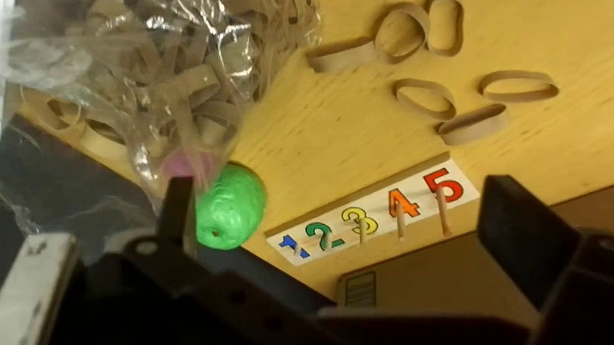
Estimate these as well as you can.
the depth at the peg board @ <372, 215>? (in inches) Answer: From where the picture was taken, the peg board @ <372, 215> is about 21.1 inches away.
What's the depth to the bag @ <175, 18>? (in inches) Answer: The picture puts the bag @ <175, 18> at a depth of 10.1 inches.
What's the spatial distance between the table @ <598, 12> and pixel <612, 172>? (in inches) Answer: The estimated distance from pixel <612, 172> to the table @ <598, 12> is 6.1 inches.
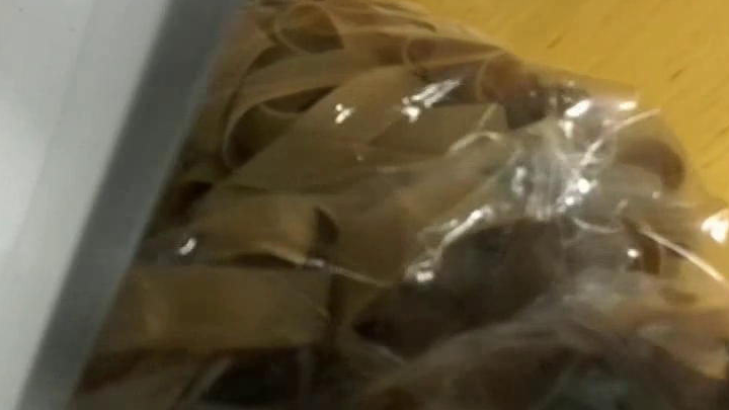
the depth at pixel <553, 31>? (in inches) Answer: From where the picture was taken, pixel <553, 31> is about 9.5 inches away.
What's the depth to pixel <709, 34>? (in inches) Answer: The picture puts pixel <709, 34> at a depth of 9.8 inches.
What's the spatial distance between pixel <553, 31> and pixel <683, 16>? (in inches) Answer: The estimated distance from pixel <683, 16> to pixel <553, 31> is 1.6 inches.
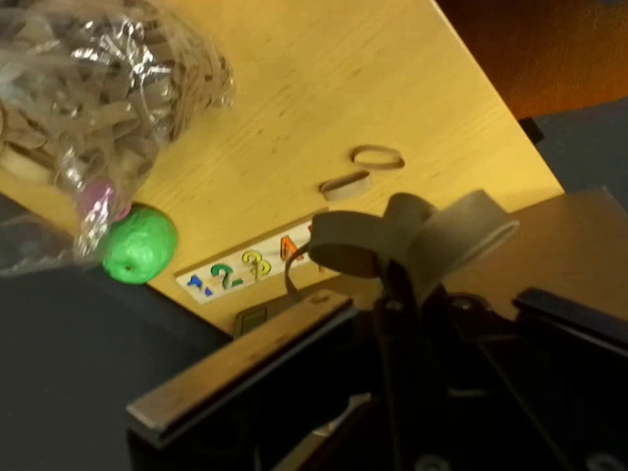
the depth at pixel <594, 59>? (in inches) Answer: From where the picture was taken, pixel <594, 59> is about 17.7 inches away.
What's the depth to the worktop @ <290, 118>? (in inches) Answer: The picture puts the worktop @ <290, 118> at a depth of 18.1 inches.
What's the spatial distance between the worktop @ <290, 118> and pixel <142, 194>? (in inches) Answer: The estimated distance from pixel <142, 194> to the worktop @ <290, 118> is 7.3 inches.
